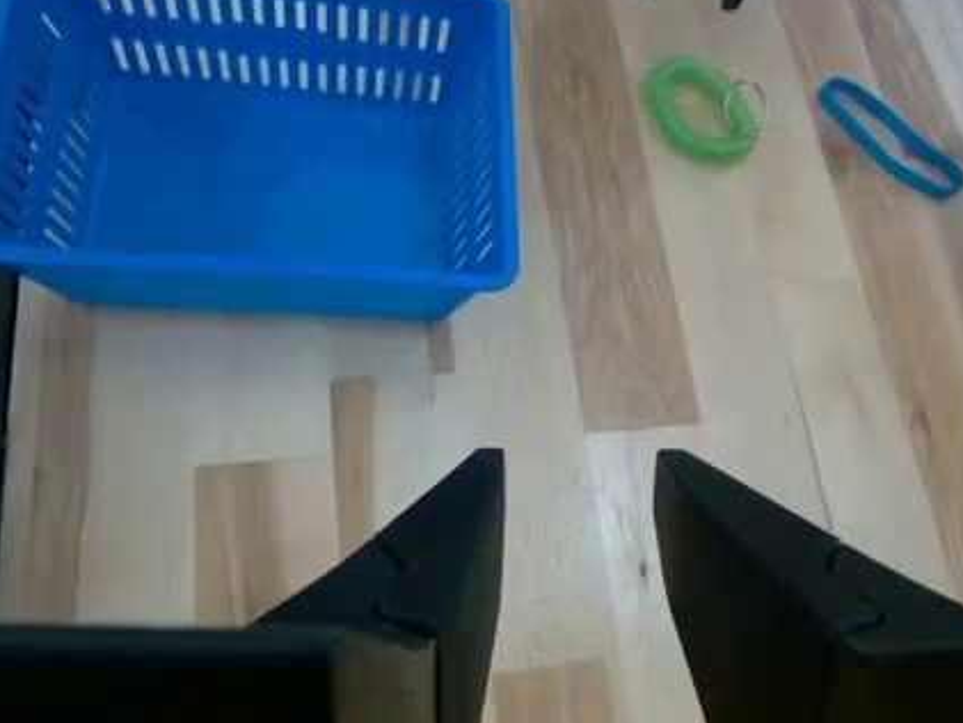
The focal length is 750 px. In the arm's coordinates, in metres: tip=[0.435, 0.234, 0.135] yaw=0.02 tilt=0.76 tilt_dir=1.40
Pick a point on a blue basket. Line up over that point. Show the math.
Blue basket: pixel (232, 152)
Where the gripper would land: (464, 572)
Gap right in the picture: about -0.092 m
Gap up in the picture: about 0.148 m
Picture right, in the arm's axes = (cos(yaw), sin(yaw)) = (cos(0.02), sin(0.02)) = (1.000, 0.020)
Picture up, in the arm's axes = (-sin(yaw), cos(yaw)) = (-0.020, 1.000)
Move = gap right * picture right + gap up * picture up = -0.092 * (1.000, 0.020) + 0.148 * (-0.020, 1.000) = (-0.095, 0.146) m
Goal = tip + move = (0.435, 0.234) + (-0.095, 0.146) = (0.340, 0.380) m
Distance to move = sqrt((-0.095)^2 + 0.146^2) = 0.174 m
Lined up before the move (within 0.02 m)? 0.174 >= 0.02, so no
